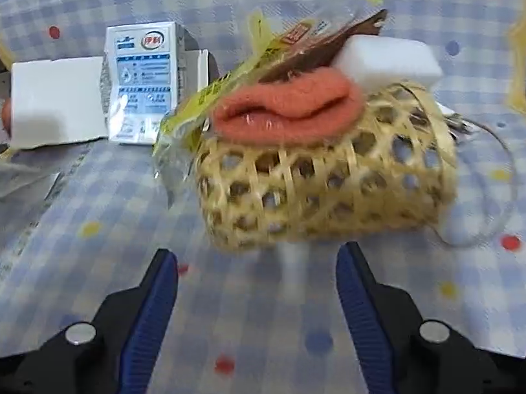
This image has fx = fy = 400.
If the wicker basket at (390, 176) were picked up and set down at the orange cloth at (311, 108), it would have traveled across the image to the left.
the on-screen vertical direction for getting the wicker basket at (390, 176) to the orange cloth at (311, 108) is up
